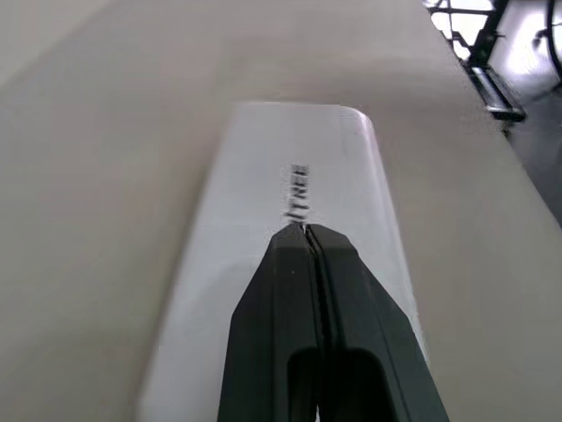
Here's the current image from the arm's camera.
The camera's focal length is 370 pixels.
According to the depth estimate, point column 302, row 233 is 3.5 inches from the camera.
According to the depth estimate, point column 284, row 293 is 2.6 inches from the camera.
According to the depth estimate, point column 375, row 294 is 2.7 inches from the camera.
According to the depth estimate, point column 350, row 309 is 2.5 inches from the camera.
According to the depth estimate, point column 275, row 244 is 3.1 inches from the camera.
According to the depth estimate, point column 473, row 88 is 12.3 inches from the camera.
